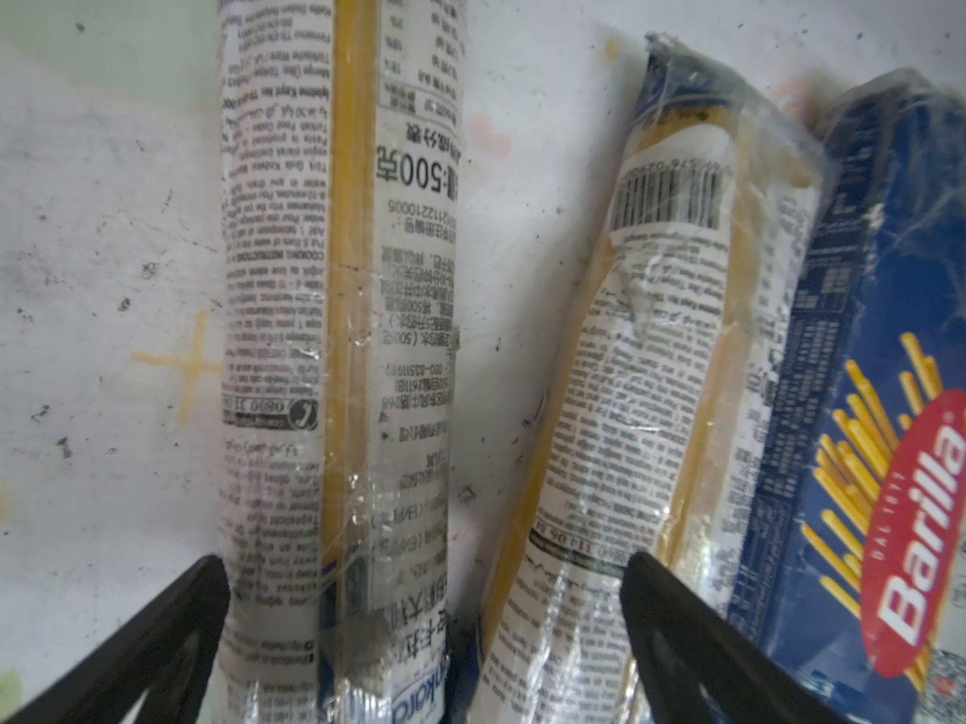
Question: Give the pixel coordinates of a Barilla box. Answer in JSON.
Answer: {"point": [896, 469]}

